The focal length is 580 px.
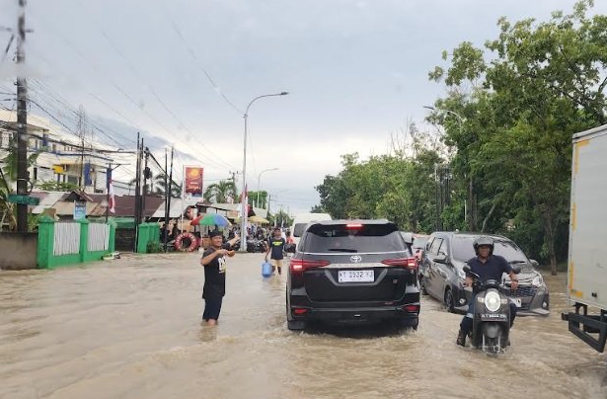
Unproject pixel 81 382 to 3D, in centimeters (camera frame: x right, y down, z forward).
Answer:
(-219, 181, 566)

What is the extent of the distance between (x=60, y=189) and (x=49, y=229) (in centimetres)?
2069

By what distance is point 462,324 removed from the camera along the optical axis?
716cm

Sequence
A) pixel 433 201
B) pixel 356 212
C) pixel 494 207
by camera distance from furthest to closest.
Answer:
pixel 356 212, pixel 433 201, pixel 494 207

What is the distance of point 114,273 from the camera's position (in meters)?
19.5

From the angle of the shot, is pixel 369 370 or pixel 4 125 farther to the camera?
pixel 4 125

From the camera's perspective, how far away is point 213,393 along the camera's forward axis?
5235 mm

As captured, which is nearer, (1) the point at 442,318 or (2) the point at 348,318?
(2) the point at 348,318

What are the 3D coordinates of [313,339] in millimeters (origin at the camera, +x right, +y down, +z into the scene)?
(131, 1853, 7641)

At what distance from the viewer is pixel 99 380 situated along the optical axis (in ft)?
18.9

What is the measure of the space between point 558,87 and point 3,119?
613 inches

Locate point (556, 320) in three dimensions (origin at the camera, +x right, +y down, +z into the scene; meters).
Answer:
(4.41, 2.11, 10.09)

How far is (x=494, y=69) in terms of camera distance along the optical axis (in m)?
19.3

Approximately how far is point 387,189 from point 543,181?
3576 cm

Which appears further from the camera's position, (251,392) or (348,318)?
(348,318)

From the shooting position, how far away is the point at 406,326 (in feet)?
25.9

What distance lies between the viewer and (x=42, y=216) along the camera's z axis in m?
21.0

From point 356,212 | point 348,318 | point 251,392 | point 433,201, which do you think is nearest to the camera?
point 251,392

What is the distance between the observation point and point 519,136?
63.4ft

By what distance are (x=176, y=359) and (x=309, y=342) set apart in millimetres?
1743

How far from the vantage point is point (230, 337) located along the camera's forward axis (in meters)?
8.10

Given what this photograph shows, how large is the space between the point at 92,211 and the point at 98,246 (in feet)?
42.3

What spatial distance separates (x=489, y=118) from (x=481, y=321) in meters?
17.5
